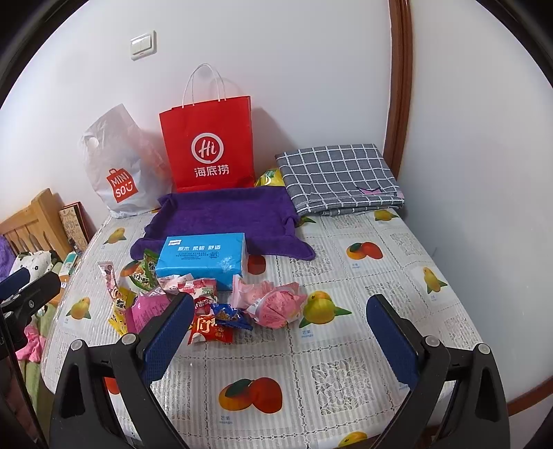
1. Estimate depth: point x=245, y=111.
43.4 centimeters.
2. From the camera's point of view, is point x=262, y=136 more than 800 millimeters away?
No.
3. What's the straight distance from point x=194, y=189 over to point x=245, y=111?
25.4 centimeters.
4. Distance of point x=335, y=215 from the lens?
51.7 centimeters.
